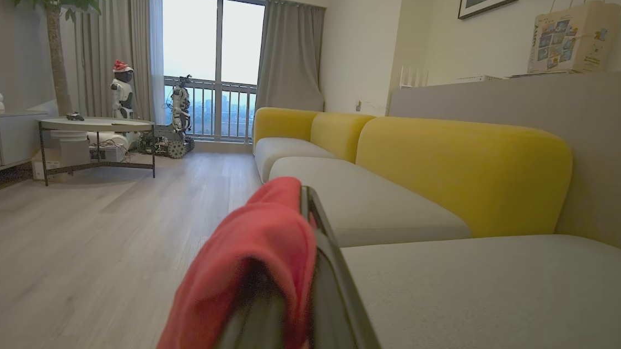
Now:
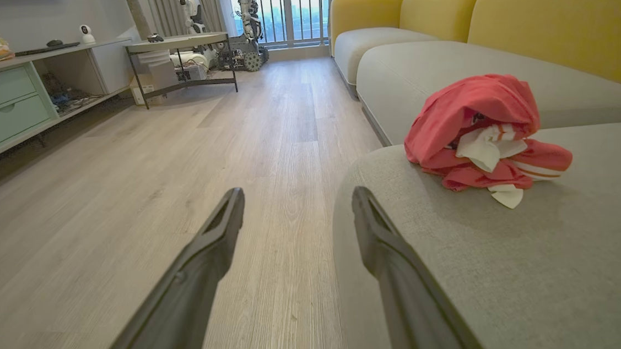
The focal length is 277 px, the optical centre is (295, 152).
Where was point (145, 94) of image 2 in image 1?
[47, 170]
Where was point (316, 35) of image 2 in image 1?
[242, 134]
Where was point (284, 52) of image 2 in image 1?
[209, 144]
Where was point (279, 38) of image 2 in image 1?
[206, 132]
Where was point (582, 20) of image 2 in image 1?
[421, 159]
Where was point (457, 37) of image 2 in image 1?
[349, 157]
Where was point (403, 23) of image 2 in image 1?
[312, 138]
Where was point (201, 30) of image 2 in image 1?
[129, 114]
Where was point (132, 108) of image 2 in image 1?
[27, 183]
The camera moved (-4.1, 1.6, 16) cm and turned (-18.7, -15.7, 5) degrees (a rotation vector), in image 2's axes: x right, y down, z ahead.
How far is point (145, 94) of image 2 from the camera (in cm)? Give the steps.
In image 1: (47, 170)
Lens distortion: small
With the camera's turn undone = (47, 170) rotated by (18.7, 15.7, -5) degrees = (154, 98)
Parallax in x = 154 - 145 = 9 px, too small to triangulate
Estimated depth ≈ 211.2 cm
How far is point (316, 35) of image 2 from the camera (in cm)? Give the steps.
In image 1: (242, 134)
Lens distortion: small
With the camera's turn undone = (242, 134) rotated by (18.7, 15.7, -5) degrees = (312, 40)
Parallax in y = 40 - 35 = 5 px, too small to triangulate
Estimated depth ≈ 373.9 cm
